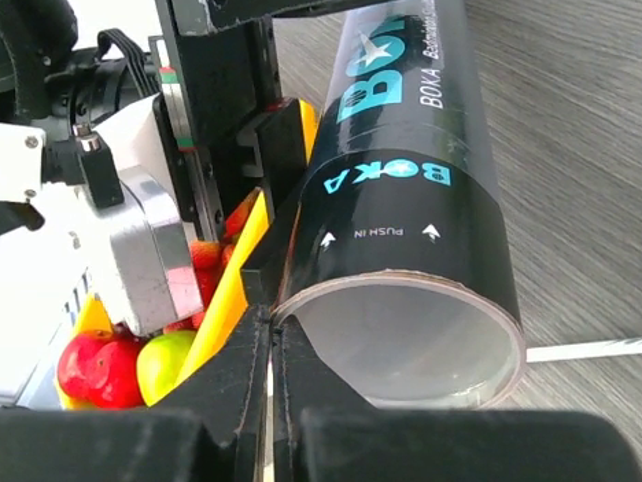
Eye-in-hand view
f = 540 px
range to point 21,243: 70 cm.
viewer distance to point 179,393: 9 cm.
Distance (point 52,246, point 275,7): 65 cm.
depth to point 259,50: 22 cm.
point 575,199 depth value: 30 cm.
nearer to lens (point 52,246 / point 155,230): Point 155,230.
